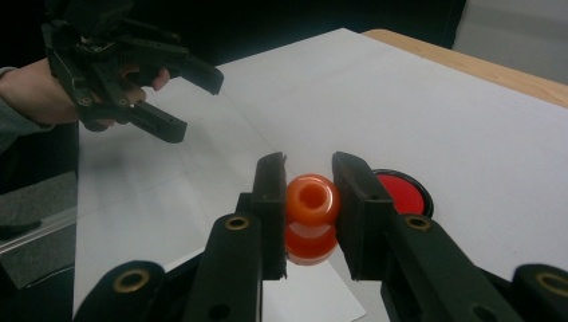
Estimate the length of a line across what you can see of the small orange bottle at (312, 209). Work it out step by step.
Real size ≈ 3.0 cm
Opposite edges: (311, 265), (314, 175)
Size in the image = √((314 - 311)² + (265 - 175)²) = 90 px
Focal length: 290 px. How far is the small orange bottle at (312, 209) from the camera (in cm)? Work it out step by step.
Depth = focal length × real size / size in the image = 290 × 3.0 / 90 = 9.7 cm
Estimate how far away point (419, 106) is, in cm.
34.8
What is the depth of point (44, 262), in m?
1.096
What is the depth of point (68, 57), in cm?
21.4
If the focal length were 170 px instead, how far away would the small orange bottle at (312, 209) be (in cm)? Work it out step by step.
Depth = focal length × real size / size in the image = 170 × 3.0 / 90 = 5.7 cm
